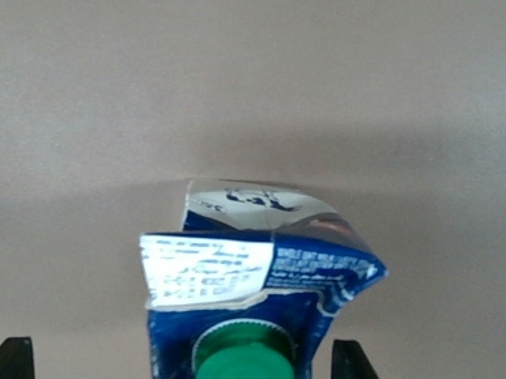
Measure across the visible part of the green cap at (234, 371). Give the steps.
Actual size ≈ 2.9 cm
Opposite edges: (195, 371), (293, 371)
Size in the image = 293 - 195 = 98 px
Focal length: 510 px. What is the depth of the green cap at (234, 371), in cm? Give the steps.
Distance from the camera = focal length × actual size / size in the image = 510 × 2.9 / 98 = 15.1 cm
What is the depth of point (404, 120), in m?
0.325
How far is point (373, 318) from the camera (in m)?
0.335
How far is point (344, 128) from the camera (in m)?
0.325
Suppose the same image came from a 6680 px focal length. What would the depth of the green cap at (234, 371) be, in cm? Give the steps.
Distance from the camera = focal length × actual size / size in the image = 6680 × 2.9 / 98 = 197.7 cm
